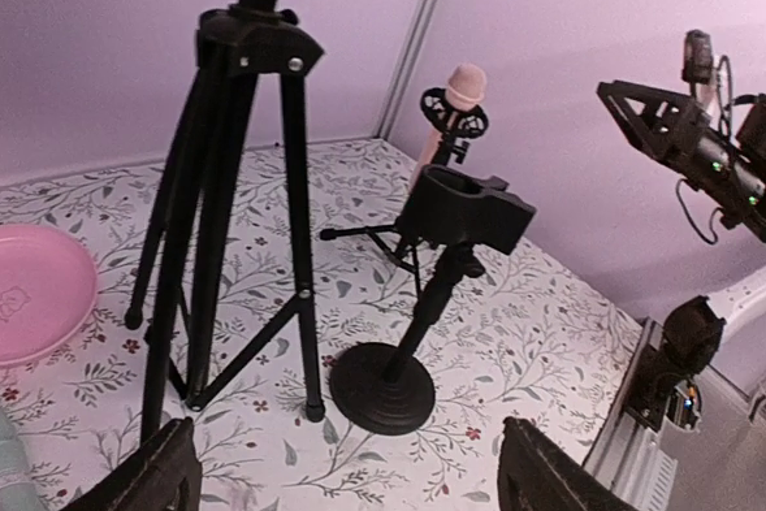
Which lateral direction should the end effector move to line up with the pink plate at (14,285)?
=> left
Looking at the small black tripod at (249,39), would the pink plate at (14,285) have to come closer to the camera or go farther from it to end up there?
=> closer
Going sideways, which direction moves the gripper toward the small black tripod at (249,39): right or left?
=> left
